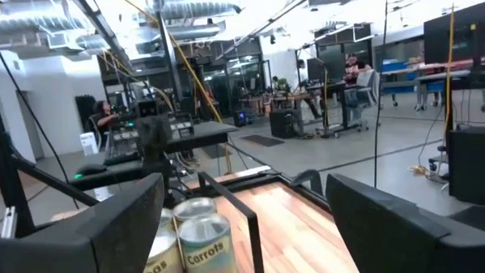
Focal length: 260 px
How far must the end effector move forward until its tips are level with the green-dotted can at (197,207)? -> 24.0 centimeters.
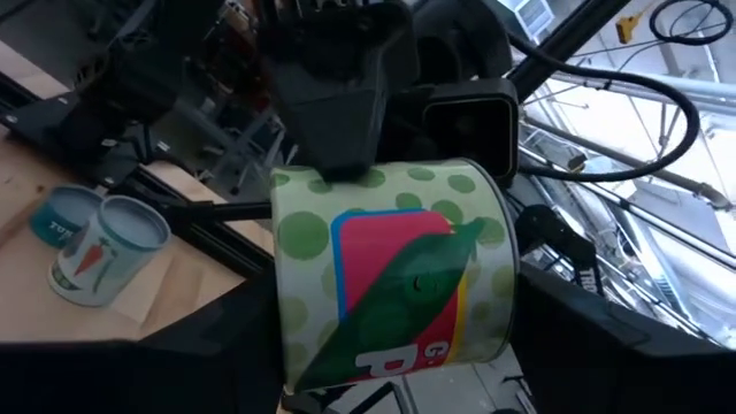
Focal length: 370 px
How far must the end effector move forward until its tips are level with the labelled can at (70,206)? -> 24.2 centimeters.
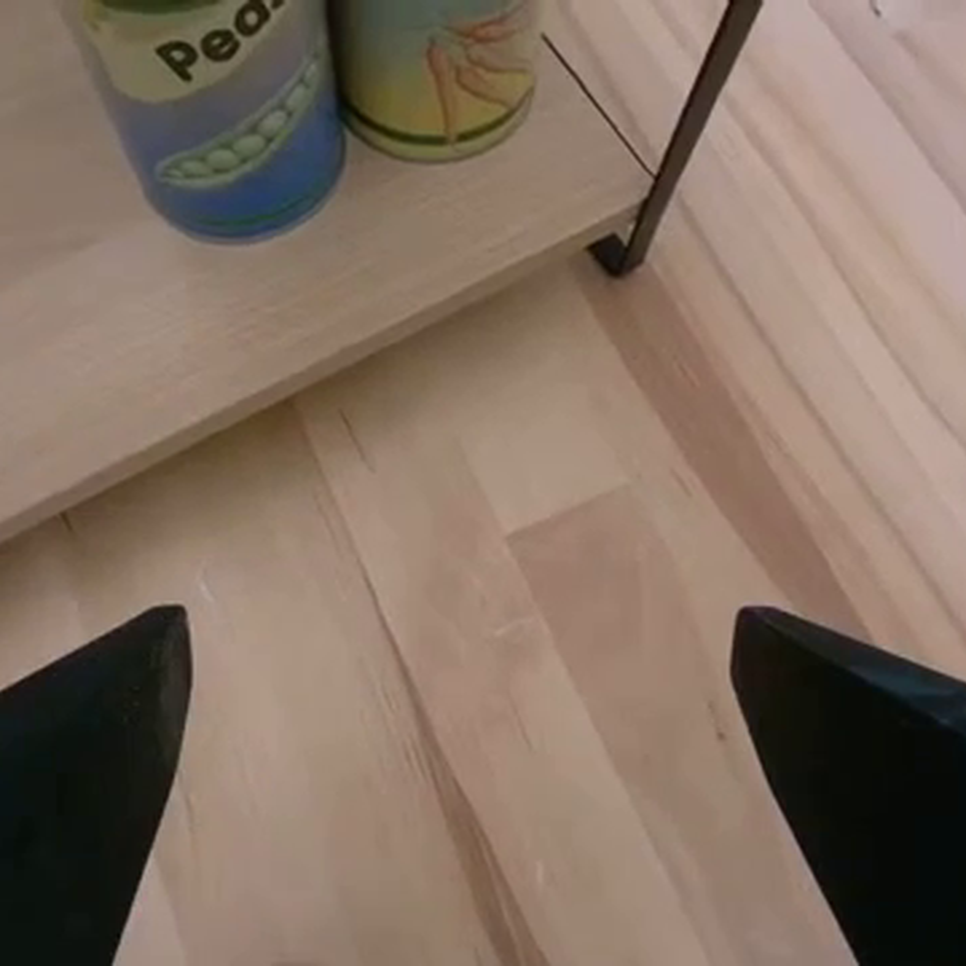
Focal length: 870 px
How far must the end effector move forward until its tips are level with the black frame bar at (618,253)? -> 21.9 centimeters.
